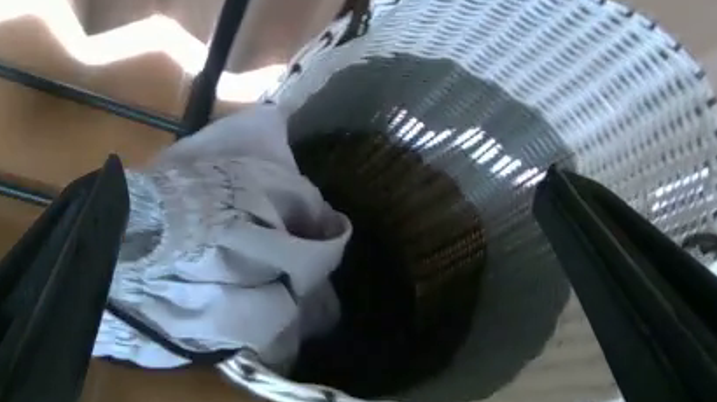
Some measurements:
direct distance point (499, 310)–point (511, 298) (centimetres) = 2.0
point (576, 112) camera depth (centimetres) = 62.9
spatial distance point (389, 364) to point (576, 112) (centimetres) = 38.5
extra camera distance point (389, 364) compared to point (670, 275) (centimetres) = 66.0
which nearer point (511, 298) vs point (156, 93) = point (511, 298)
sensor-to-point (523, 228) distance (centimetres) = 71.2
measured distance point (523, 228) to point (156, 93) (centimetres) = 52.1
